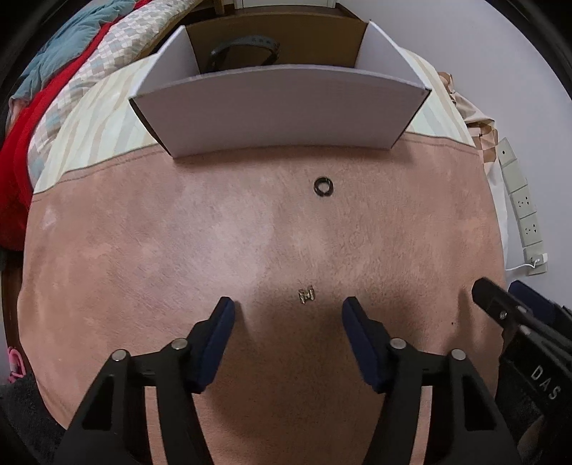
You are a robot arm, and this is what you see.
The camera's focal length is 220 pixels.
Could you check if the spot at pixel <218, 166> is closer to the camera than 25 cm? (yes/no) Yes
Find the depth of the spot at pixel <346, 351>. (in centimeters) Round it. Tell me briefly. The depth is 12 cm.
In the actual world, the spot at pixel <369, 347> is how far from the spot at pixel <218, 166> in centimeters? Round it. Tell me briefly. It comes to 14 cm.
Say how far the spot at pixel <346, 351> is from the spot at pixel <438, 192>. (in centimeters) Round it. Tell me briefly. My estimate is 14 cm.
